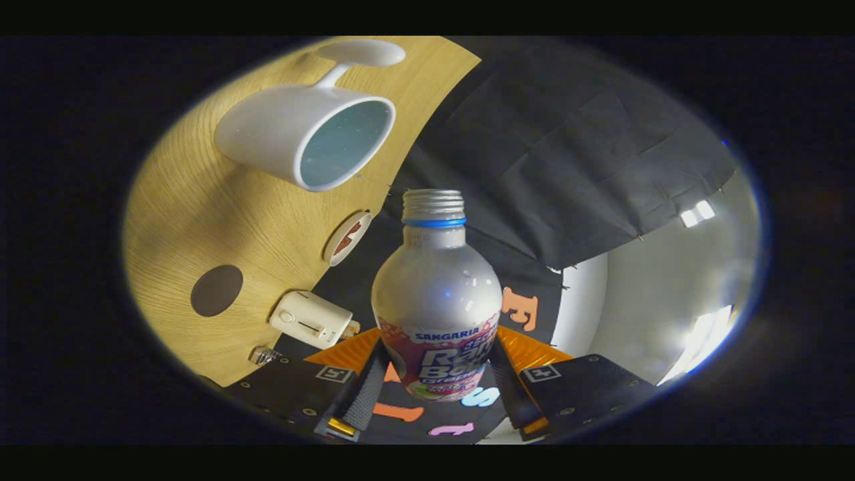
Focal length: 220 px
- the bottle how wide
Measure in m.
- Approx. 0.060 m
